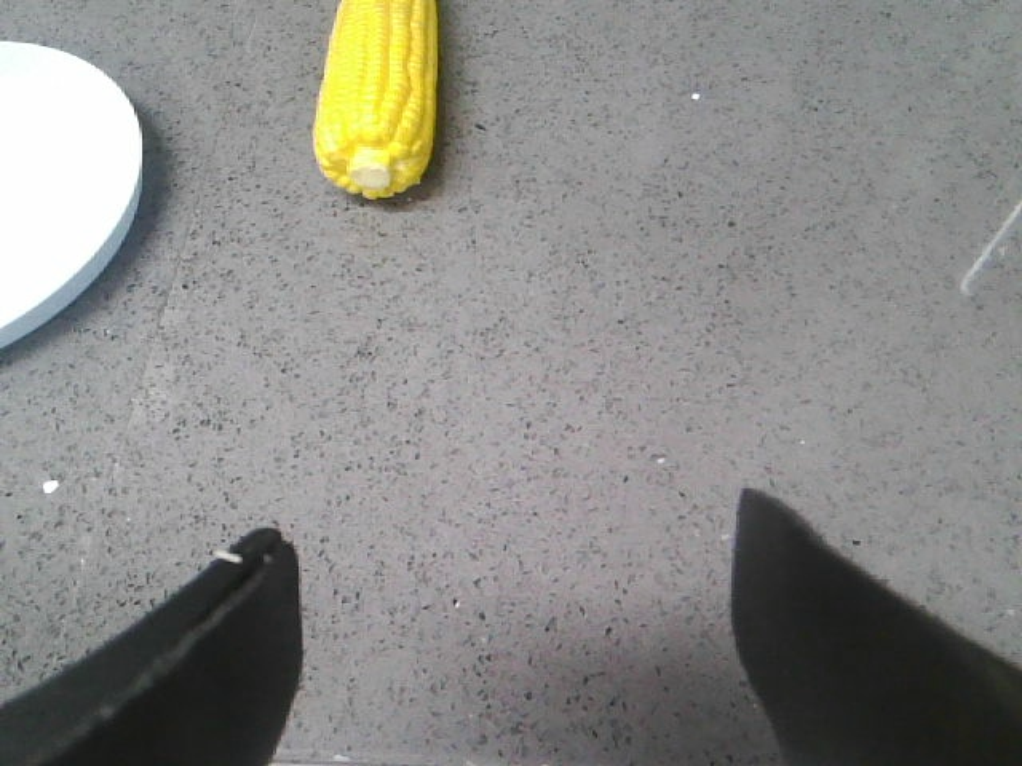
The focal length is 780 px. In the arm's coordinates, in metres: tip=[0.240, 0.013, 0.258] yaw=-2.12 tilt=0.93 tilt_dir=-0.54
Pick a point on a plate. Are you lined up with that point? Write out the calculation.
Plate: pixel (69, 123)
Where the gripper would land if lowered straight down: (539, 733)
Gap right in the image ≈ -0.209 m
Gap up in the image ≈ 0.261 m
Image right, in the arm's axes = (cos(yaw), sin(yaw)) = (cos(-2.12), sin(-2.12)) = (-0.522, -0.853)
Image up, in the arm's axes = (-sin(yaw), cos(yaw)) = (0.853, -0.522)
Move = gap right * image right + gap up * image up = -0.209 * (-0.522, -0.853) + 0.261 * (0.853, -0.522) = (0.332, 0.042) m
Target = tip + move = (0.240, 0.013) + (0.332, 0.042) = (0.572, 0.055) m
Length of the move = sqrt(0.332^2 + 0.042^2) = 0.335 m
Lined up (within 0.02 m)? 0.335 >= 0.02, so no
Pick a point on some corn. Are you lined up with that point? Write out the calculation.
Corn: pixel (374, 128)
Where the gripper would land if lowered straight down: (539, 733)
Gap right in the image ≈ -0.057 m
Gap up in the image ≈ 0.216 m
Image right, in the arm's axes = (cos(yaw), sin(yaw)) = (cos(-2.12), sin(-2.12)) = (-0.522, -0.853)
Image up, in the arm's axes = (-sin(yaw), cos(yaw)) = (0.853, -0.522)
Move = gap right * image right + gap up * image up = -0.057 * (-0.522, -0.853) + 0.216 * (0.853, -0.522) = (0.214, -0.064) m
Target = tip + move = (0.240, 0.013) + (0.214, -0.064) = (0.454, -0.051) m
Length of the move = sqrt(0.214^2 + (-0.064)^2) = 0.223 m
Lined up (within 0.02 m)? 0.223 >= 0.02, so no
